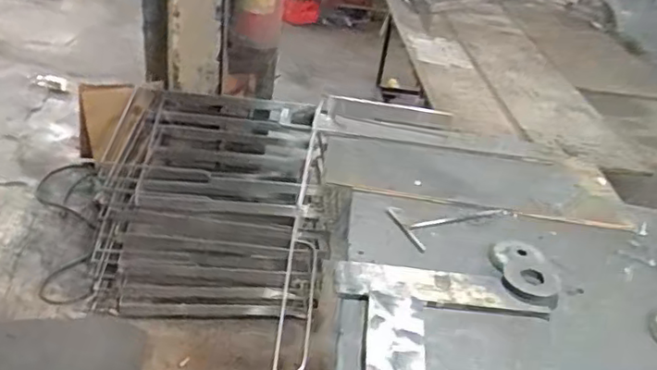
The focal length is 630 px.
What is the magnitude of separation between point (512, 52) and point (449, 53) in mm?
249

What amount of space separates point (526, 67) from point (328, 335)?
111.5 cm

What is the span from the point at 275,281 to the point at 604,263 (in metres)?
1.156

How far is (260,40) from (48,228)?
3.240ft

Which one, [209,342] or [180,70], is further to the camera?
[180,70]

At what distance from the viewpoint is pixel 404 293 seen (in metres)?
0.753

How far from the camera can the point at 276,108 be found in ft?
7.522

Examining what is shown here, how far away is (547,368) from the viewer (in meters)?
0.690

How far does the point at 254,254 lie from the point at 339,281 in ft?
3.630

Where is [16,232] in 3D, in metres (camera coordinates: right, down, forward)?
(-1.081, 0.165, 2.167)

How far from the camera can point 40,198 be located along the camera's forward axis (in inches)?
95.18

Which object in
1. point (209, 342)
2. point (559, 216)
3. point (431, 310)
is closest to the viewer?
point (431, 310)

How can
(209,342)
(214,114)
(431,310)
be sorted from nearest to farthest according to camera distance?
(431,310), (209,342), (214,114)

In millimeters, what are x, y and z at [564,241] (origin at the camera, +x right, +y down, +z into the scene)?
(337, 81, 896)

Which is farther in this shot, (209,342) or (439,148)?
(209,342)

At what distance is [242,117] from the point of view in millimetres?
2296

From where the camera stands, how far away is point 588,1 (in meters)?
2.540

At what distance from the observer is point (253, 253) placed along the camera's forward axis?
184.1 centimetres

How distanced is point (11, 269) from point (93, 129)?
2.323 ft

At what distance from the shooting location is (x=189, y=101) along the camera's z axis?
226.9 cm

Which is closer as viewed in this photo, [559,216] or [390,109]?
[559,216]

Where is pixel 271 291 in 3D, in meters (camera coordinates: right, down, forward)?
(-0.171, 0.321, 1.884)

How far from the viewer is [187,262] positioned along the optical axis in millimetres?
1868
